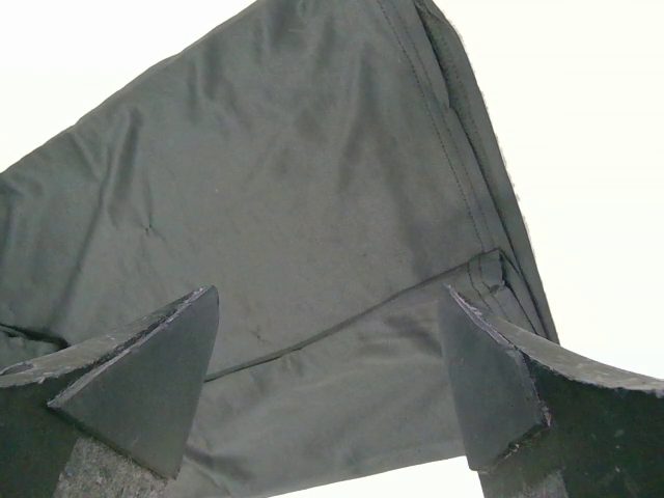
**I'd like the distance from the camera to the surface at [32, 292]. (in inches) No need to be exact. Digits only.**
14

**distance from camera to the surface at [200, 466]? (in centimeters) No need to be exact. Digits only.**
34

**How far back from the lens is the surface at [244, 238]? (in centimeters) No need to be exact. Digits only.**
29

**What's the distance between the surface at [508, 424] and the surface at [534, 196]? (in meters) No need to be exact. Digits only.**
0.18

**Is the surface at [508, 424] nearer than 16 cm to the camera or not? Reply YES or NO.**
YES.

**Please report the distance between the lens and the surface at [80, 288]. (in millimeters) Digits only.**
338

